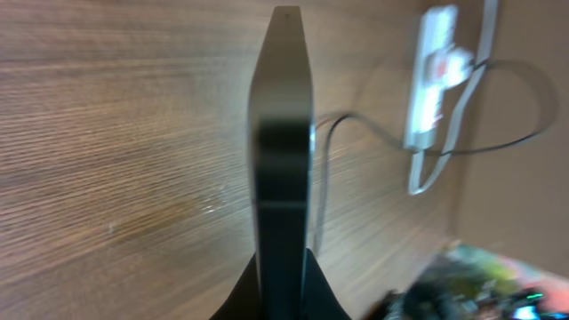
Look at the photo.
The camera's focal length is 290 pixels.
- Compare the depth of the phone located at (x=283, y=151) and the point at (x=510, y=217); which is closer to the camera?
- The phone located at (x=283, y=151).
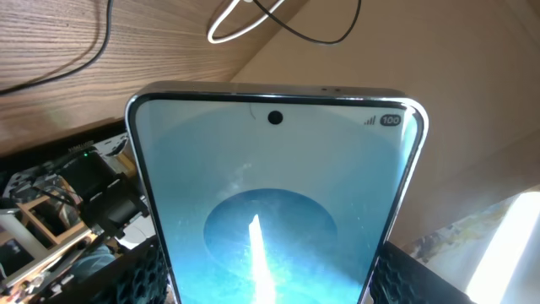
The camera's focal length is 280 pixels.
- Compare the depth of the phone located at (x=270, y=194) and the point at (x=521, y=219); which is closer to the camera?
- The phone located at (x=270, y=194).
